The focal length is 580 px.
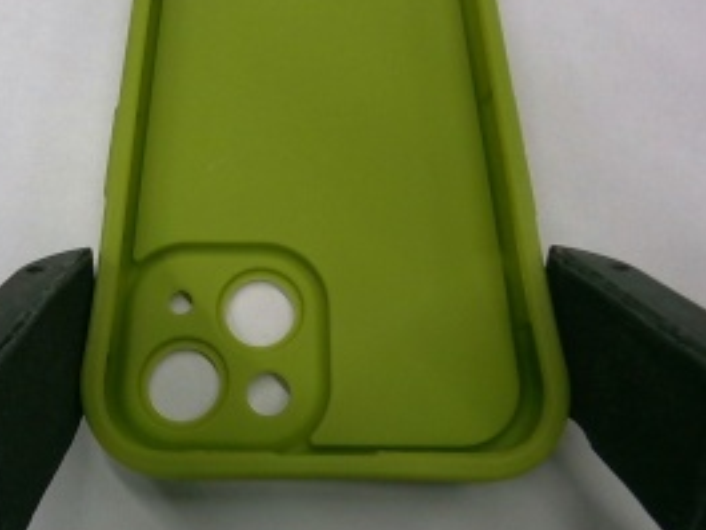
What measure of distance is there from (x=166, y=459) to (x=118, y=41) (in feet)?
0.29

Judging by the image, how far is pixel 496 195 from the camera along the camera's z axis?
10.0cm

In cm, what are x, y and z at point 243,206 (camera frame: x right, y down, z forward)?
(-1.8, -1.0, 9.6)

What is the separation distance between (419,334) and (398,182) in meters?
0.03

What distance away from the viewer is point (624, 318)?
78mm

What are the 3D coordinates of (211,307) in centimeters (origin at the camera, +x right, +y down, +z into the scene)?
(-2.2, 0.7, 8.9)

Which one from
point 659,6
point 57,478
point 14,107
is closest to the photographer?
point 57,478

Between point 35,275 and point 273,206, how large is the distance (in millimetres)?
39

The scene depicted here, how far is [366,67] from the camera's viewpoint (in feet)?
0.36

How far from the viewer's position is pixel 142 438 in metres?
0.08

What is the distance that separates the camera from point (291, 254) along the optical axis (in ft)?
0.31

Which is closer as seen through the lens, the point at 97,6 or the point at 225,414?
the point at 225,414

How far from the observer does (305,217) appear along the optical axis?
0.10m

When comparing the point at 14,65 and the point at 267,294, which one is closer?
the point at 267,294

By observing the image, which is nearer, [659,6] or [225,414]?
[225,414]

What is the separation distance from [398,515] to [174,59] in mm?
89

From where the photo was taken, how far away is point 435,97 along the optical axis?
0.11 metres

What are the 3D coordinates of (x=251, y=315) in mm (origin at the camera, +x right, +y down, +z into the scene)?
(-16, 8, 91)

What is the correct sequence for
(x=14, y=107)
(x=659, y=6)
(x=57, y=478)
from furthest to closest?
(x=659, y=6) > (x=14, y=107) > (x=57, y=478)

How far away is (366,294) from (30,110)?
3.21 inches

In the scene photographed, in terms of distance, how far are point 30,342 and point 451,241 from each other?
0.07 metres

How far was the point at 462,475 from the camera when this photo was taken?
0.09 m

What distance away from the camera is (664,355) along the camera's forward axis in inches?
2.85
